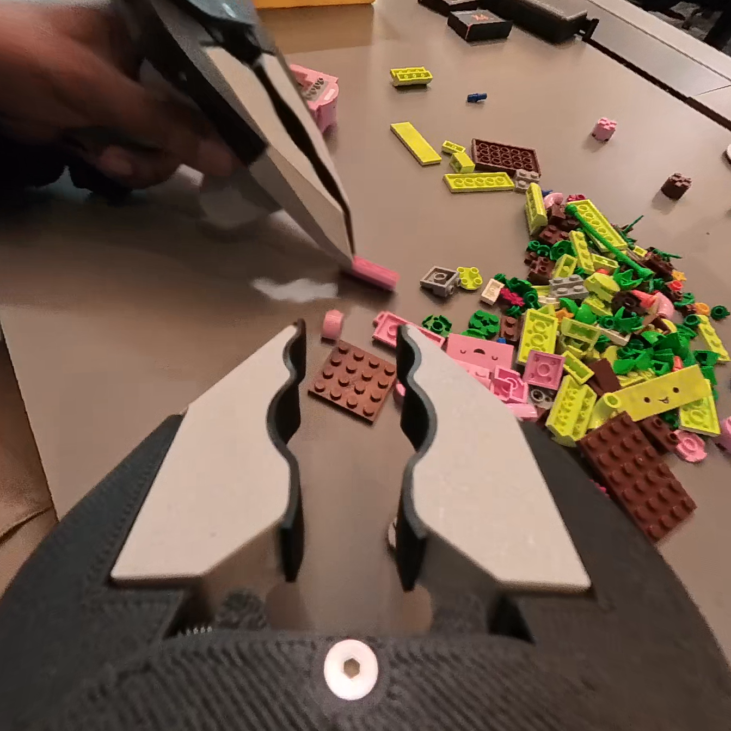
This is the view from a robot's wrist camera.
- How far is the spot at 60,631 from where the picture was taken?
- 2.2 in.
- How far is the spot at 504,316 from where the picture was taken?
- 9.3 in.
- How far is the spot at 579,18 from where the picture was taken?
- 18.4 in.
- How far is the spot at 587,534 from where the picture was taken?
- 2.8 in.
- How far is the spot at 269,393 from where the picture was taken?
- 3.9 in.
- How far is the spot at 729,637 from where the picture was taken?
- 6.6 in.
